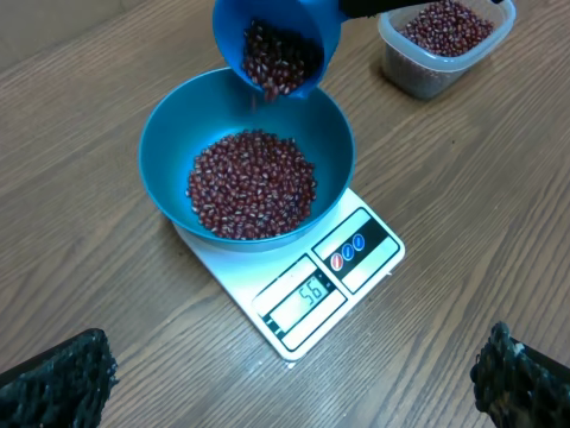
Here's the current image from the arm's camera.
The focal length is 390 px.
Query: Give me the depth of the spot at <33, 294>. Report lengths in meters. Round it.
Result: 0.35 meters
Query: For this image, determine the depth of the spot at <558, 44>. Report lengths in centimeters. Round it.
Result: 52 centimeters
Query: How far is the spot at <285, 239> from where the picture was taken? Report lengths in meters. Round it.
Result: 0.27 meters
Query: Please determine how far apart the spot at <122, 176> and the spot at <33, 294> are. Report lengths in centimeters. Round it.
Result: 14 centimeters
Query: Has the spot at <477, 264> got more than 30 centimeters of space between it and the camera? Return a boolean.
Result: true
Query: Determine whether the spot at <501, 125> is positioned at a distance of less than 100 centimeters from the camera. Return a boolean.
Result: true
